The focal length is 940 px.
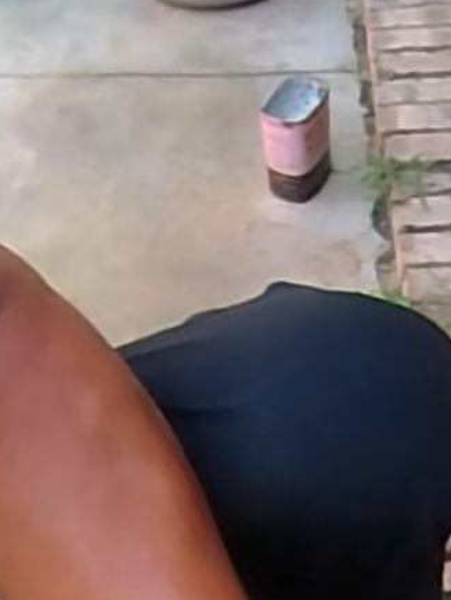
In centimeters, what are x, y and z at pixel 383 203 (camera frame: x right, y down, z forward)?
(19.1, -11.6, 112.6)

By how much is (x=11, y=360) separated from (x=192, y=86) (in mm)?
1027

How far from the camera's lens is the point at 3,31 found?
4.847ft

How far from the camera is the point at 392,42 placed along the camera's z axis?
131.1 centimetres

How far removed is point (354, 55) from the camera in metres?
1.37

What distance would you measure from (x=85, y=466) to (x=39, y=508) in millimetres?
20

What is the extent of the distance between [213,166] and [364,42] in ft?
1.12

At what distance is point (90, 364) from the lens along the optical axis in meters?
0.35

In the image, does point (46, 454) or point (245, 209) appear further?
point (245, 209)

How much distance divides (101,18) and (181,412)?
1.24 m

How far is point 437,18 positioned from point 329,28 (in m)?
0.17

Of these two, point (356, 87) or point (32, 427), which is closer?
point (32, 427)

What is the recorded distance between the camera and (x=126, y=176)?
1216 mm

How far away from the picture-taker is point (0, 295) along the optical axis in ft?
1.18

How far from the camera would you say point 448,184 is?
1.11 m

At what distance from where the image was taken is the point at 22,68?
4.649 feet

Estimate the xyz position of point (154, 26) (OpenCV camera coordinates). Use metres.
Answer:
(-0.111, -0.426, 1.451)

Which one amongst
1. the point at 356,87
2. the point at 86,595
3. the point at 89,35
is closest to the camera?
the point at 86,595

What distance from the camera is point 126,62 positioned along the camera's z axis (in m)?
1.37

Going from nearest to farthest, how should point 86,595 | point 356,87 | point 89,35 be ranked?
1. point 86,595
2. point 356,87
3. point 89,35

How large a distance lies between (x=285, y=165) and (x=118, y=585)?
0.87 meters

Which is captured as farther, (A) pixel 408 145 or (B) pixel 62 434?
(A) pixel 408 145

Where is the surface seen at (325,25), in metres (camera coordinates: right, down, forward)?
(0.153, -0.420, 1.413)
